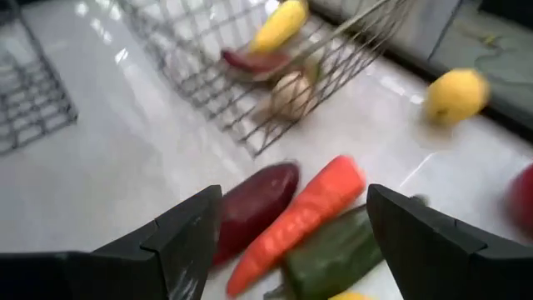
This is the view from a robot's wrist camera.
- If the dark red pepper at pixel x=256, y=201 stays put and the carrot is nudged sideways toward it, is the carrot nudged left or right?
- left
- Which direction, right or left, do you sweep the carrot to get it closer to the gripper, as the camera sees it?
- left
